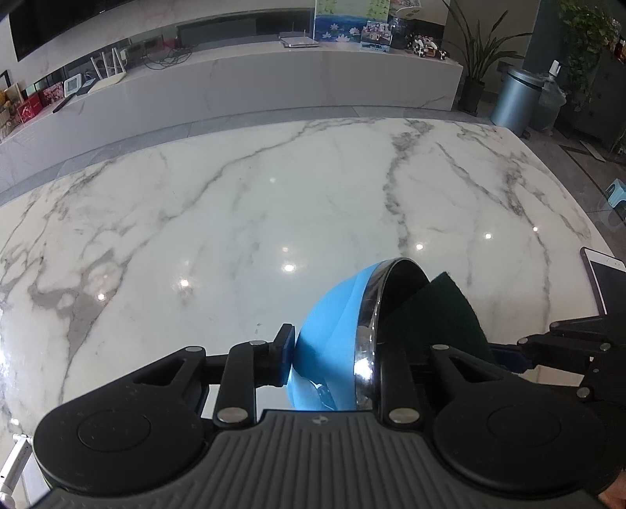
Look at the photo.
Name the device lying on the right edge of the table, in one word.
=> phone
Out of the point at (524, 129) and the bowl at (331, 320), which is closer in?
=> The bowl at (331, 320).
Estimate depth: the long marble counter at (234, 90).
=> 113.5 cm.
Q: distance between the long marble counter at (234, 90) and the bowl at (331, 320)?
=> 135.2 cm.
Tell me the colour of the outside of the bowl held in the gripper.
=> The outside of the bowl is light blue.
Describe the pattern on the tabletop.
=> grey marble veining
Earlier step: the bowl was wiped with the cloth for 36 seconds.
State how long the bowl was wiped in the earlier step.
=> 36 seconds
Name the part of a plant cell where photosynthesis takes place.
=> the chloroplast
